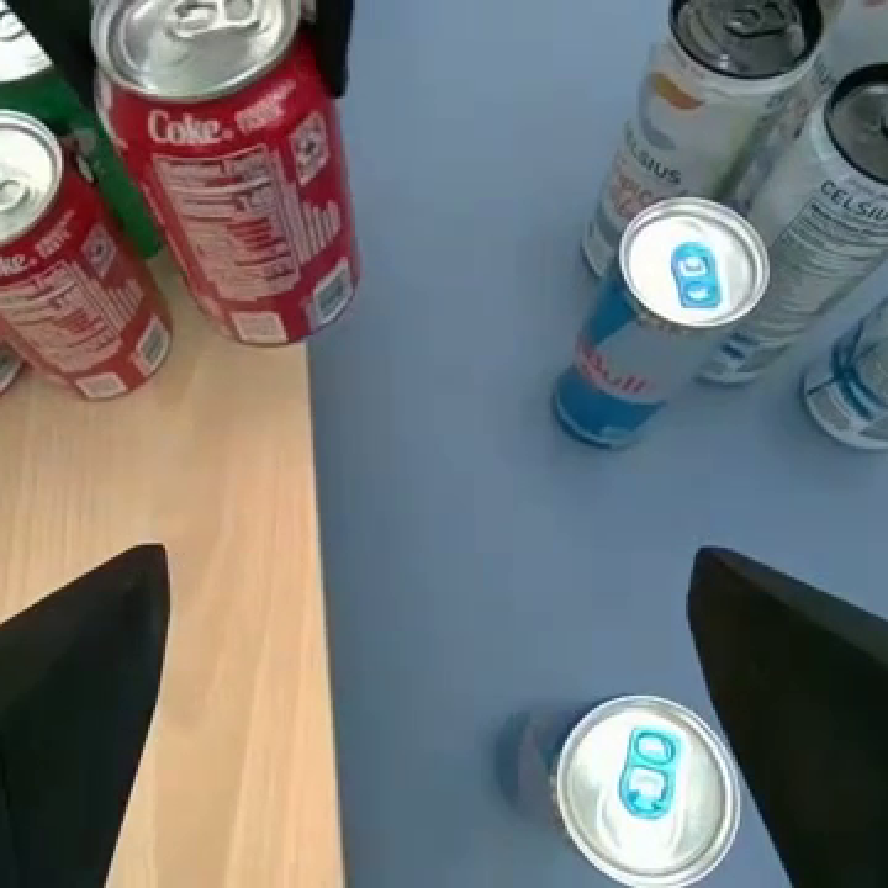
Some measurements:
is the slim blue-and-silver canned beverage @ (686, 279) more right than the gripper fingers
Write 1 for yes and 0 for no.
1
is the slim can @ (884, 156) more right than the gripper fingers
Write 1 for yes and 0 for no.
1
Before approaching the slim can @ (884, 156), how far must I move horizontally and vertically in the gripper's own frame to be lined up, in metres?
0.165 m right; 0.053 m up
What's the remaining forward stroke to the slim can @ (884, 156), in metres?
Around 0.190 m
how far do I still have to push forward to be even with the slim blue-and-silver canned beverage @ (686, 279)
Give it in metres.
Around 0.186 m
